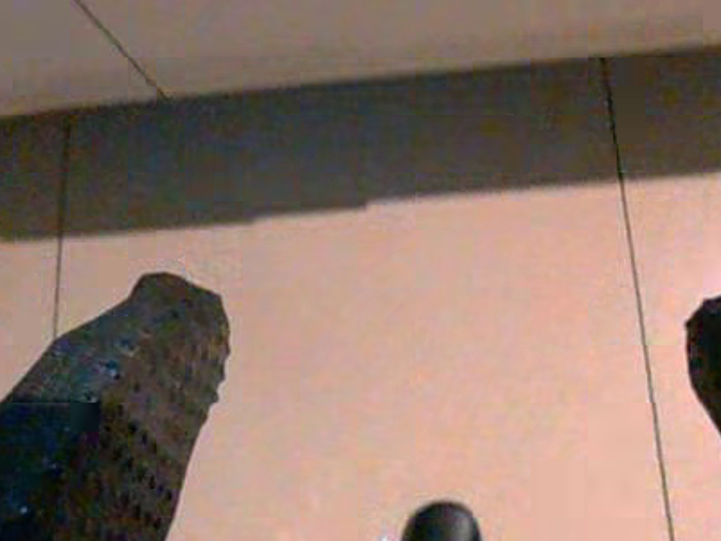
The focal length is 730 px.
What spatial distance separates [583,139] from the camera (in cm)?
71.6

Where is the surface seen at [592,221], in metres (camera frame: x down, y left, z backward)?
(-0.049, -0.230, -0.696)

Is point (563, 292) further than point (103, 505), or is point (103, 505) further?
point (563, 292)

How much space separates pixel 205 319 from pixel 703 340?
0.07 metres

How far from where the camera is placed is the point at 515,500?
64.3cm

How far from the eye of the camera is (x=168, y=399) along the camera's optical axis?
8.3 centimetres

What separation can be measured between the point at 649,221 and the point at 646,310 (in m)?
0.09

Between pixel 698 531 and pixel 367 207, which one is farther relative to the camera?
pixel 367 207

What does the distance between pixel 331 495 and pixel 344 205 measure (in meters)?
0.28

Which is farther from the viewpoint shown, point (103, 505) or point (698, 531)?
point (698, 531)

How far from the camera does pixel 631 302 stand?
67.1 centimetres

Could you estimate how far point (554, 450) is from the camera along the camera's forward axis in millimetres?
649

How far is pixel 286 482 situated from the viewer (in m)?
0.68

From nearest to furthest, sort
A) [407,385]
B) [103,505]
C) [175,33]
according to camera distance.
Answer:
[103,505] < [175,33] < [407,385]

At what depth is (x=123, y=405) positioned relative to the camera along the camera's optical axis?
7.2 cm

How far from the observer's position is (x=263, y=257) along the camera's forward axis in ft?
2.41

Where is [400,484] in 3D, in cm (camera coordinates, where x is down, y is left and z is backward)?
(19.5, -3.7, -66.2)

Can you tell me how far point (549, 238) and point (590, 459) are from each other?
0.697ft

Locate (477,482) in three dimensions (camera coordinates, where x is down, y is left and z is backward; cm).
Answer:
(19.2, -10.7, -65.2)

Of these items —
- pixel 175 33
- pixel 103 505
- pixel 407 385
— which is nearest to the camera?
pixel 103 505

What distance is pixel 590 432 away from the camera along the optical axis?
64.9 centimetres

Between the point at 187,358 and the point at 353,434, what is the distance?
1.991 ft

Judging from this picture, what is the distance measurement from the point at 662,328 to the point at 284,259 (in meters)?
0.37
